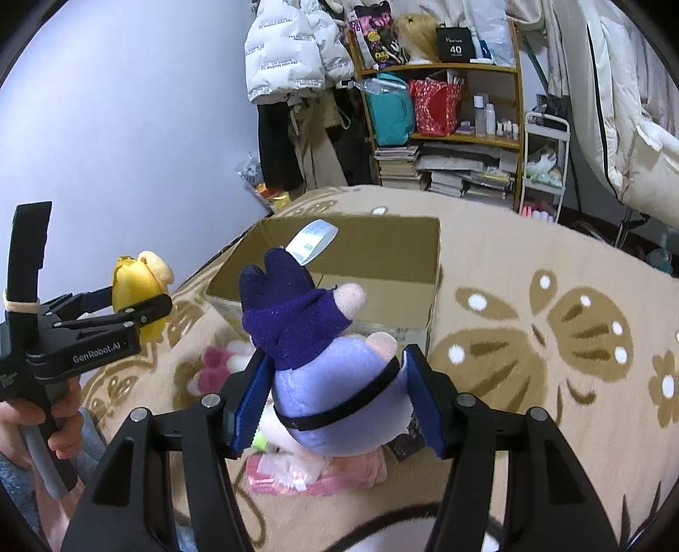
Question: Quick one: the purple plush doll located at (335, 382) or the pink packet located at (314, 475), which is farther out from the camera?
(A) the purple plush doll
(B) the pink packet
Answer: (B) the pink packet

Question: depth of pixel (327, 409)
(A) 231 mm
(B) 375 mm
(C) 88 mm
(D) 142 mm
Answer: (C) 88 mm

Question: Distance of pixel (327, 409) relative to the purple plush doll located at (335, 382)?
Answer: 11 mm.

